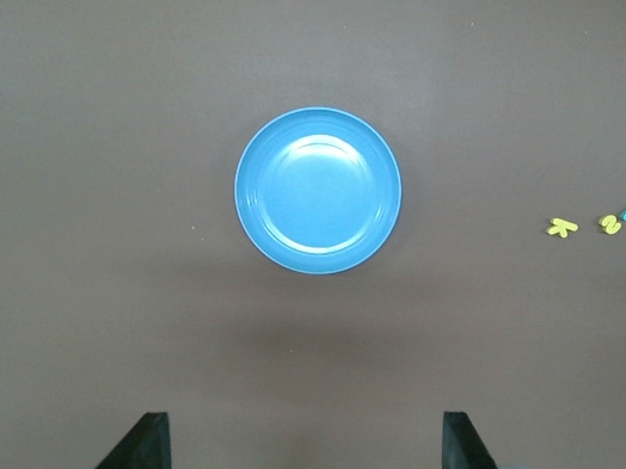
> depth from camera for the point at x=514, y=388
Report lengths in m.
approximately 0.603 m
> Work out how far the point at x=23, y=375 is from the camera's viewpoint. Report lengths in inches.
approximately 24.5 in
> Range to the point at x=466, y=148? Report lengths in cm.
approximately 56.0 cm
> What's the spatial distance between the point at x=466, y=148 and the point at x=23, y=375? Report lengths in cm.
approximately 64.5 cm
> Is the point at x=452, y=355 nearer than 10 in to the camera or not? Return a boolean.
false
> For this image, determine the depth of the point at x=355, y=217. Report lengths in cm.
approximately 56.9 cm
